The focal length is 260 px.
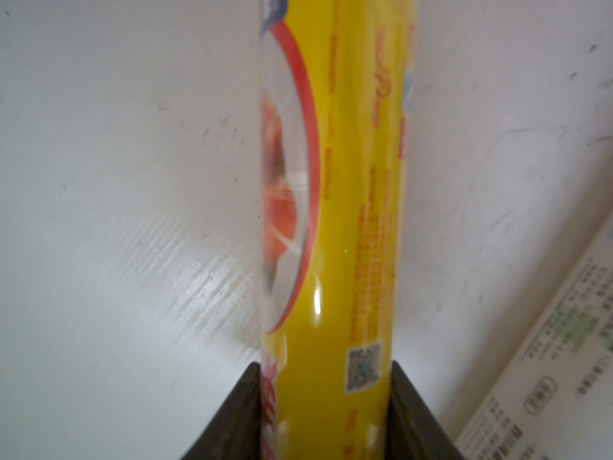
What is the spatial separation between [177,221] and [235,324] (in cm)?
4.2

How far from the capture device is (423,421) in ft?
0.212

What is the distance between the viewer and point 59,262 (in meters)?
0.096

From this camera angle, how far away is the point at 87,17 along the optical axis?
8.2 cm

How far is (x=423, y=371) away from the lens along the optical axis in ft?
0.358

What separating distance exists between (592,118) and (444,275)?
0.075 metres

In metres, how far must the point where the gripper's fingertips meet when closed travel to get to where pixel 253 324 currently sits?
0.032

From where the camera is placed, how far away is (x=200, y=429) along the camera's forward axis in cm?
11.1

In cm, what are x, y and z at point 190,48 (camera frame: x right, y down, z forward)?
(-3.6, -5.4, 8.4)

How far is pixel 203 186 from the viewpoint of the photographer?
92mm

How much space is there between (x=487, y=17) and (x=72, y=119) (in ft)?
0.457

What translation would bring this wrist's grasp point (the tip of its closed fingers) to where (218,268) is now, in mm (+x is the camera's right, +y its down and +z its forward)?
(-39, -36, 3)

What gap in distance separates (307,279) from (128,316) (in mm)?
78

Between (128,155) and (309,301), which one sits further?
(128,155)

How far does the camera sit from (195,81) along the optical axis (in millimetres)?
86

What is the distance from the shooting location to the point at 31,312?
99 mm

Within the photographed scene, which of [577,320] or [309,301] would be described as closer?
[309,301]

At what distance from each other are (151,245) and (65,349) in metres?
0.050

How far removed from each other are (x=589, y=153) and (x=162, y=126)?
0.504 feet

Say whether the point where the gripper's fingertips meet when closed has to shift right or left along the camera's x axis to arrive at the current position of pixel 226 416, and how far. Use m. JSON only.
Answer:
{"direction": "left", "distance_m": 0.027}

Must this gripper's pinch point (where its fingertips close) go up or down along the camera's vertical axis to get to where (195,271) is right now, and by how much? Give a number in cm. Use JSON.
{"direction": "up", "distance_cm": 3.5}

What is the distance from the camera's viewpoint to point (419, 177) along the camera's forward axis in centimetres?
9.2

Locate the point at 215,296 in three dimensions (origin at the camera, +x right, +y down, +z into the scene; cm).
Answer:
(-3.4, 2.4, 10.1)

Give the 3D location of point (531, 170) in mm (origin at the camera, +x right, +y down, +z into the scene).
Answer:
(84, -21, 90)
